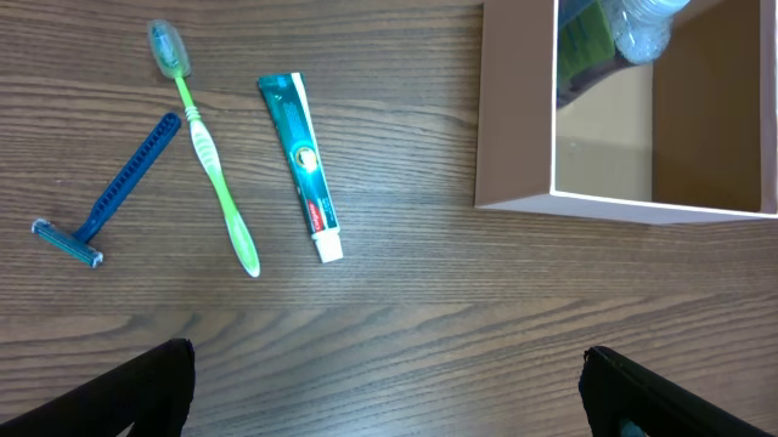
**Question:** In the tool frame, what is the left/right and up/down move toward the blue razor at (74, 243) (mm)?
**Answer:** 200 mm left / 50 mm down.

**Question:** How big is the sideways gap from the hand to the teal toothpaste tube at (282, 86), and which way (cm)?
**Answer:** 8.0 cm left.

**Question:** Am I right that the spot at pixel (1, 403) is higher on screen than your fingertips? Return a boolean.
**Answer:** False.

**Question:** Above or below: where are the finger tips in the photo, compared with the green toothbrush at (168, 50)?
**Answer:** Below.

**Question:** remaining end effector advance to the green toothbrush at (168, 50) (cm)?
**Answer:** About 21.5 cm.

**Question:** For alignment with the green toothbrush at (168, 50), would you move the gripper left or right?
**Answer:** Left.

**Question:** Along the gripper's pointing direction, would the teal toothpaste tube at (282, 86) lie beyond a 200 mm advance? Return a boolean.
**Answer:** True

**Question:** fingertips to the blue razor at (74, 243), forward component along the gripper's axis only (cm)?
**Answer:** About 14.5 cm.

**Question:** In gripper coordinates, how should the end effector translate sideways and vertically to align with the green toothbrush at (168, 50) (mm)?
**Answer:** 149 mm left / 59 mm up.

